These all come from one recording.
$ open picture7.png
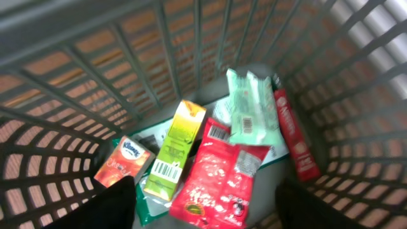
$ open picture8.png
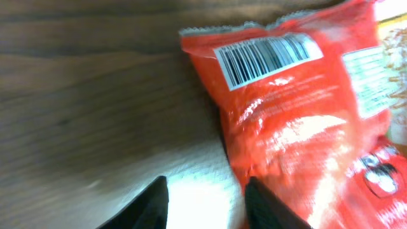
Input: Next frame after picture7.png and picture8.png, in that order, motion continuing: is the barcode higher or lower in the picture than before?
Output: higher
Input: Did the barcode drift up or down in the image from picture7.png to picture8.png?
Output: up
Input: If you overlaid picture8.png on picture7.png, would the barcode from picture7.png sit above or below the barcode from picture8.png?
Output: below
